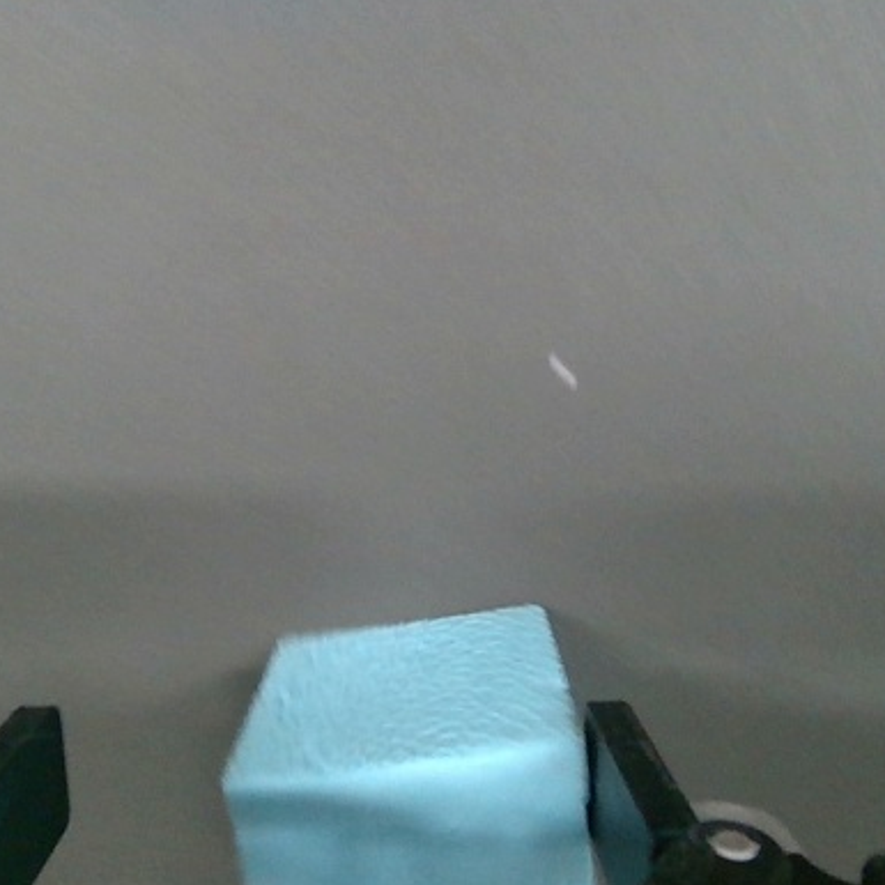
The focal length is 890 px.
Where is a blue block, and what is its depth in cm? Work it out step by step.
Position in the image: (405, 778)
Edges: (236, 826), (584, 778)
Apparent span = sqrt((584 - 236)**2 + (826 - 778)**2) = 351 px
Real span ~ 5.7 cm
Distance = focal length * real span / apparent span = 890 * 5.7 / 351 = 14.5 cm
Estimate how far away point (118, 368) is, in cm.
18.4
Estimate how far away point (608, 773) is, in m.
0.133
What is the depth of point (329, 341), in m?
0.180
